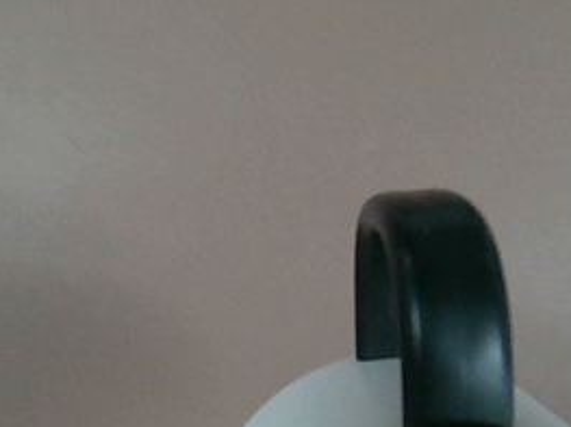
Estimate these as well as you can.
Does the point at <144, 395> or the handle at <433, 313> sit farther from the camera?
A) the point at <144, 395>
B) the handle at <433, 313>

A)

Is the point at <474, 382> farther from the camera than the point at <402, 96>?
A) No
B) Yes

A)

What distance separates the point at <55, 376> from the camera?
A) 209 mm
B) 427 mm

B)

What's the as-the-crow-flies distance from the point at <474, 382> to the handle at <433, 313>? A rough figure will do.

11 mm.

